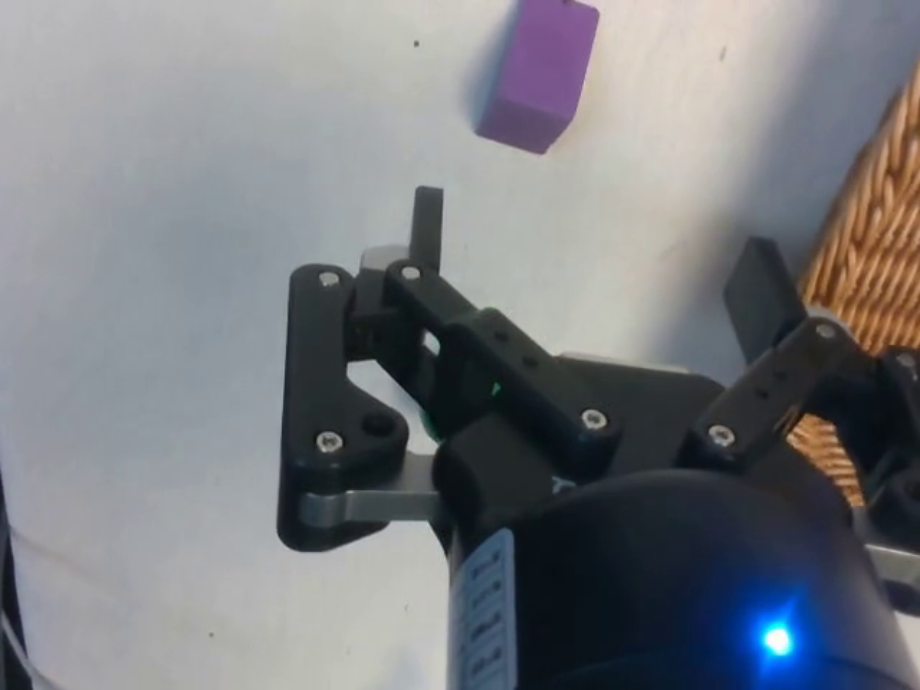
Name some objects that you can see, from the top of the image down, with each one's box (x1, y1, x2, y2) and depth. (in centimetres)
1. purple block: [477, 0, 599, 154], 30.8 cm
2. brown wicker basket: [791, 65, 920, 505], 37.0 cm

